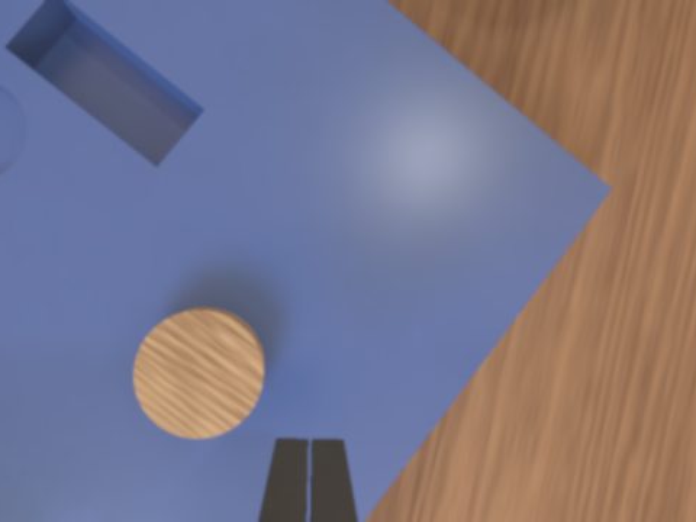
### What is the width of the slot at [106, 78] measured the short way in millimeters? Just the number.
23

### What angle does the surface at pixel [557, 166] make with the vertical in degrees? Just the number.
90

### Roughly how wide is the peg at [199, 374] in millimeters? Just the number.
35

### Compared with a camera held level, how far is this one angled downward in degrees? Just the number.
82

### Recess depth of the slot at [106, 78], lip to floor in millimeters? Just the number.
18

